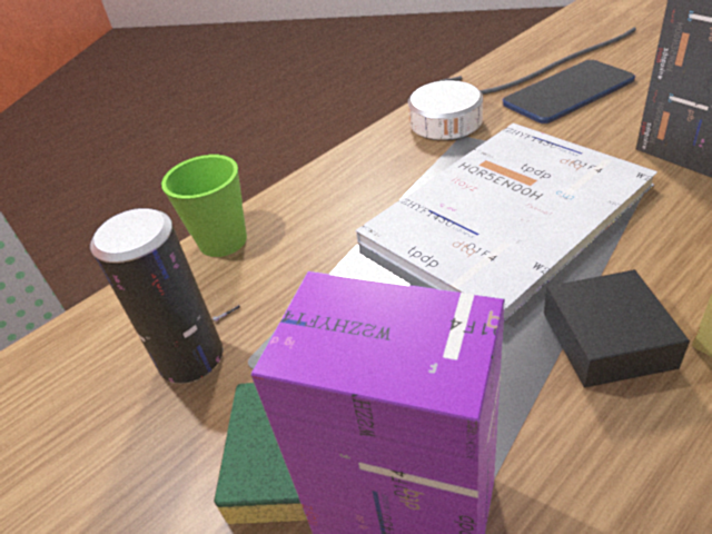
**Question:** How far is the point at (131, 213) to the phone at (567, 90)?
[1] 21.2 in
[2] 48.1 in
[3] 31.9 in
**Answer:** [1]

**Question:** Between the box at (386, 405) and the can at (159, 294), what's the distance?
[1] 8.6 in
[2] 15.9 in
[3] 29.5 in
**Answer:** [1]

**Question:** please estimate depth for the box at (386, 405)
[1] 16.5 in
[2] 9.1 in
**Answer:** [2]

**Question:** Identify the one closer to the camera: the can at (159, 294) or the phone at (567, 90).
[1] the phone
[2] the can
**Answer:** [2]

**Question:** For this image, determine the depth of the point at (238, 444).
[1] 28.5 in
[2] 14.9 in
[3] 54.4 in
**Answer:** [2]

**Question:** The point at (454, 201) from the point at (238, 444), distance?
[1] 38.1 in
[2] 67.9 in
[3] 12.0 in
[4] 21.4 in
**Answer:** [3]

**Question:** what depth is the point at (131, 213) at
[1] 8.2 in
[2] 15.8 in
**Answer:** [2]

